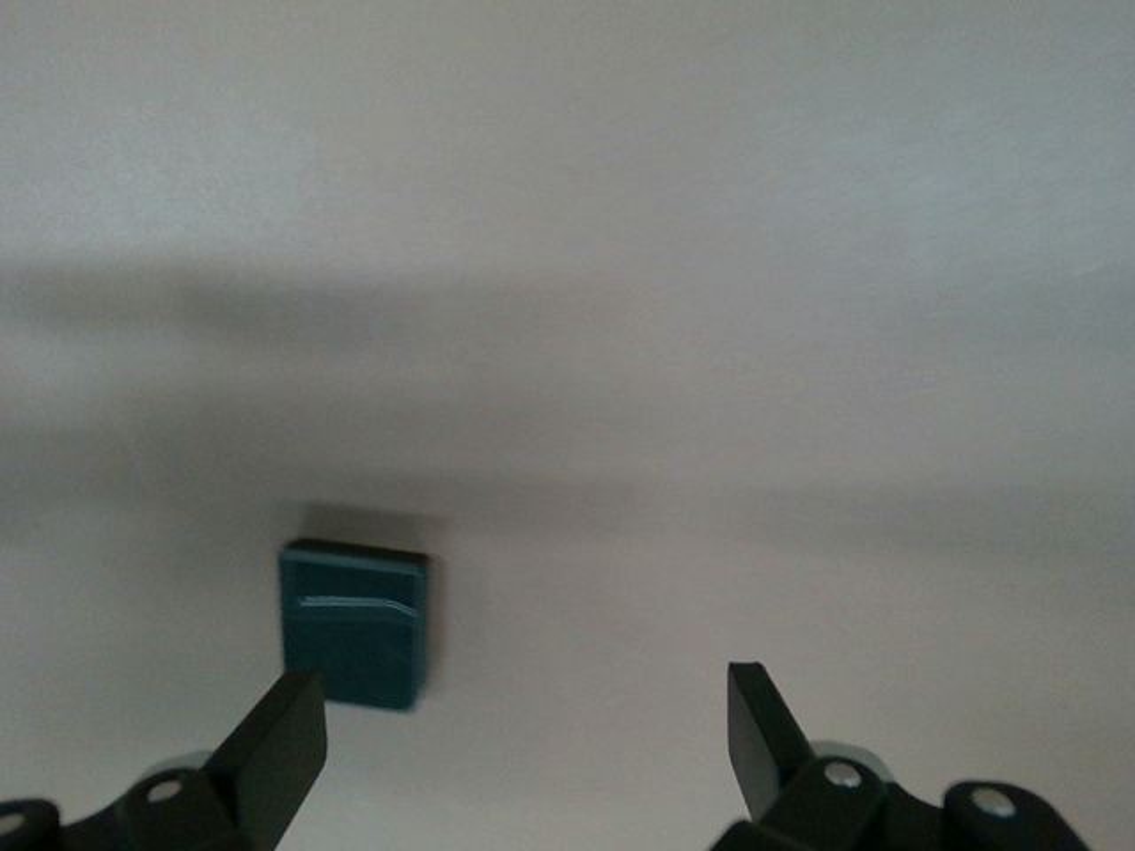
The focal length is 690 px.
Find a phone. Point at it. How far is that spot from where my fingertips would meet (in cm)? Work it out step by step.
Where the fingertips would meet: at (526, 678), depth ~ 16.4 cm
Phone: at (355, 626), depth ~ 33.4 cm
Ahead = object depth - fingertip depth = 33.4 - 16.4 = 17.0 cm
Right of the fingertips ~ -9.5 cm
Down from the fingertips ~ 3.7 cm
Distance = sqrt(ahead**2 + right**2 + down**2) = sqrt(17.0**2 + (-9.5)**2 + 3.7**2) = 19.8 cm
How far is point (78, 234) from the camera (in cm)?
31.9
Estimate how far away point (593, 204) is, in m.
0.289
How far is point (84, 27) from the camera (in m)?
0.294
